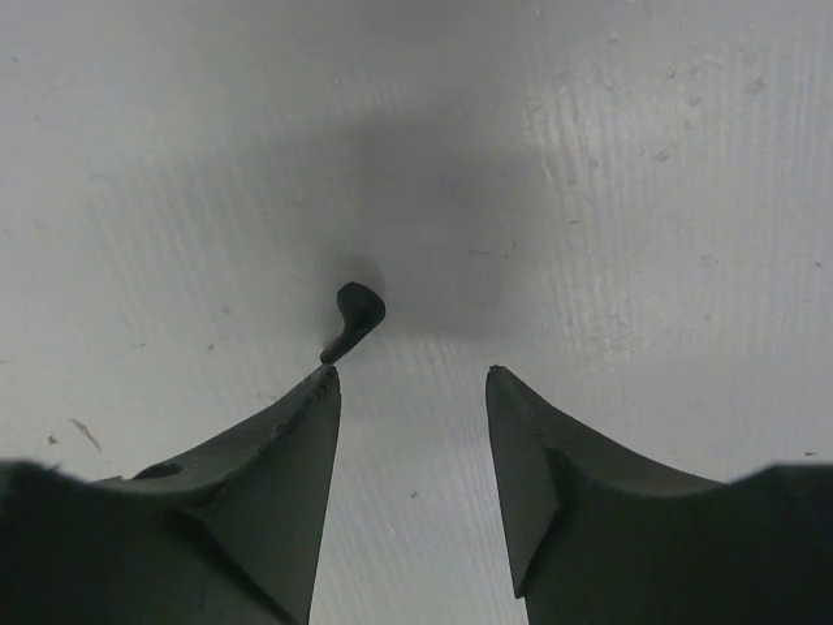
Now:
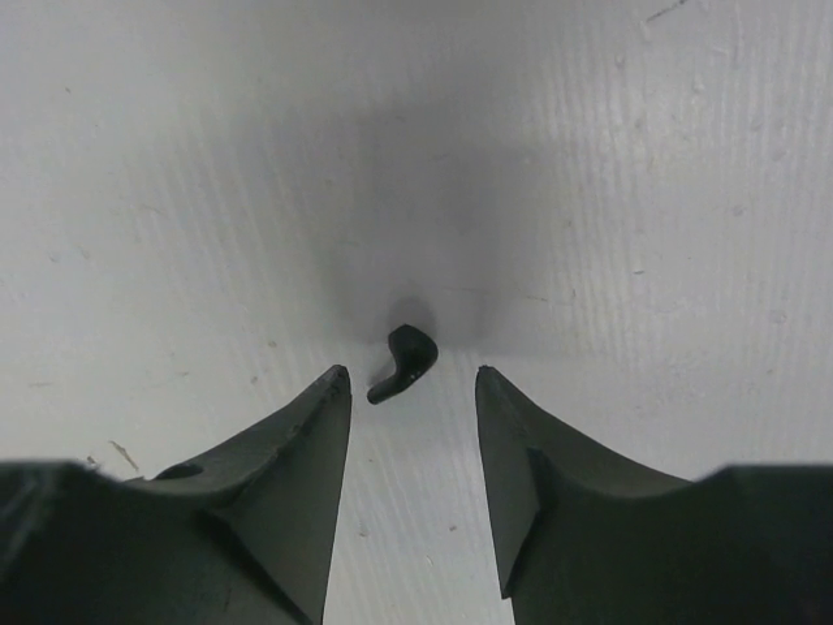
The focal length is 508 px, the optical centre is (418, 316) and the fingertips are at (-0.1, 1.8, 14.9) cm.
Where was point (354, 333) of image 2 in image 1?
[306, 297]
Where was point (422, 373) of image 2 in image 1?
[369, 329]
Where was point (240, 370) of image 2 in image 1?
[196, 339]
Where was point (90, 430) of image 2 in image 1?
[49, 407]
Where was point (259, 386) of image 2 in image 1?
[215, 353]
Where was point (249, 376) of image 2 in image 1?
[205, 345]
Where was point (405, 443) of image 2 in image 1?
[359, 406]
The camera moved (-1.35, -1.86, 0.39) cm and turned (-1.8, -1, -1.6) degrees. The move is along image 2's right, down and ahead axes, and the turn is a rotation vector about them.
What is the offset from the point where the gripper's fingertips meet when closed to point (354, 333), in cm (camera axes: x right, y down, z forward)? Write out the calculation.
Match in image 1: (306, 297)
Lens distortion: small
With the camera's turn undone = (306, 297) rotated by (1.8, 1, 1.6) degrees = (316, 278)
Shift in y = 278 − 333 = -55 px
Pixels from centre = 278 − 316 = -38 px
Depth = (focal length × move down − pixels from centre × move ahead) ÷ shift = (508 × (-1.86) − (-38) × 0.39) ÷ (-55) = (-944.88 − (-14.82)) ÷ (-55) = -930.06 ÷ (-55) = 16.9 cm
Right of the camera = (x − centre x) × depth ÷ focal length = (354 − 418) × 16.9 ÷ 508 = -2.1 cm
Down from the camera = (y − centre y) × depth ÷ focal length = (333 − 316) × 16.9 ÷ 508 = 0.6 cm
Offset = (right, down, depth) − fingertips = (-2.1, 0.6, 16.9) − (-0.1, 1.8, 14.9) = (-2.0, -1.2, 2.0) cm
Between the fingers? no
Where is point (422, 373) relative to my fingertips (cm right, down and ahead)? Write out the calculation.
Match in image 1: (369, 329)
Lens distortion: small
With the camera's turn undone = (369, 329) rotated by (1.8, 1, 1.6) degrees = (378, 312)
Shift in y = 312 − 373 = -61 px
Pixels from centre = 312 − 316 = -4 px
Depth = (focal length × move down − pixels from centre × move ahead) ÷ shift = (508 × (-1.86) − (-4) × 0.39) ÷ (-61) = (-944.88 − (-1.56)) ÷ (-61) = -943.32 ÷ (-61) = 15.5 cm
Right of the camera = (x − centre x) × depth ÷ focal length = (422 − 418) × 15.5 ÷ 508 = 0.1 cm
Down from the camera = (y − centre y) × depth ÷ focal length = (373 − 316) × 15.5 ÷ 508 = 1.7 cm
Offset = (right, down, depth) − fingertips = (0.1, 1.7, 15.5) − (-0.1, 1.8, 14.9) = (0.2, -0.1, 0.6) cm
Between the fingers? yes
